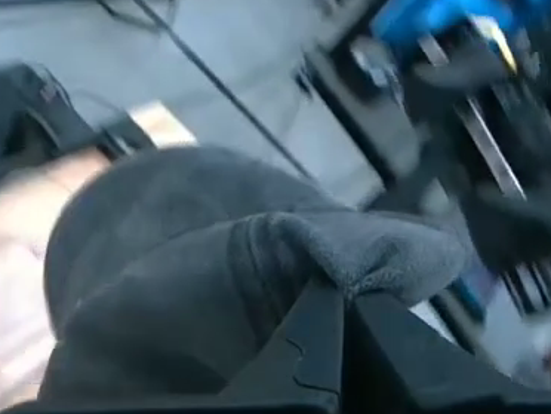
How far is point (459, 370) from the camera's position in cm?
6.2

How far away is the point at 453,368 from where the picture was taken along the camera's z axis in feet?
0.21

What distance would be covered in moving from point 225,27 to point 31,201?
2798mm

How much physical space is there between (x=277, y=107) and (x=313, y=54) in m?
1.85

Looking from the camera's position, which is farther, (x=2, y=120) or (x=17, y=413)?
(x=2, y=120)

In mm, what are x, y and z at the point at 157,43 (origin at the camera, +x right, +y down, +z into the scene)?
(-644, -892, 2641)

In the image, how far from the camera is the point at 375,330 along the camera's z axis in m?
0.08

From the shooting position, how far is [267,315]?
4.19 inches

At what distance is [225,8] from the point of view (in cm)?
331.2

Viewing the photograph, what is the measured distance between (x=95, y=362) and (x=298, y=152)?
2.67m

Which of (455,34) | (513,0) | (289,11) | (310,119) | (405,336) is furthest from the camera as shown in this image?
(289,11)

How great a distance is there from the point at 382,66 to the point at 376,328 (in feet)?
3.51

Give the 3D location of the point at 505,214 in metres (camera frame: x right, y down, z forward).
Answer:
(0.122, 0.004, 0.250)

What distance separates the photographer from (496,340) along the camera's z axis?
3.072 ft

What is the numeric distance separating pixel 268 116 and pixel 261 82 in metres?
0.32

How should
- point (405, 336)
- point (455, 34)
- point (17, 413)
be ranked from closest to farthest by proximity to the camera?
1. point (17, 413)
2. point (405, 336)
3. point (455, 34)

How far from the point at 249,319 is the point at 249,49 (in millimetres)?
3231

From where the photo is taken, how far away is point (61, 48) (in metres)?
2.18

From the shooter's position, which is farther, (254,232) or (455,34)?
(455,34)

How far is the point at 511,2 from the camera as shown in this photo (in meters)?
1.16

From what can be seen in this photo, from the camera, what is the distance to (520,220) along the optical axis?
9.70 inches

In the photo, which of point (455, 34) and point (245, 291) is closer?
point (245, 291)

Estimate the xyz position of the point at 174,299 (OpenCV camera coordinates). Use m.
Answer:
(-0.024, 0.022, 0.115)
